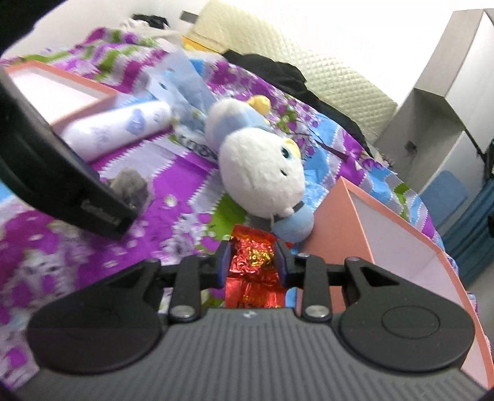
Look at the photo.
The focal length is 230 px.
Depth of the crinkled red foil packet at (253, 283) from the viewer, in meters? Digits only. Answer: 0.135
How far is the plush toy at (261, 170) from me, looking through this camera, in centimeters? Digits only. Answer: 27.7
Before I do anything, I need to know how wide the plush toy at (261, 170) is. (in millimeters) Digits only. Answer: 116
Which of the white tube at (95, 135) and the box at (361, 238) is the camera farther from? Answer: white tube
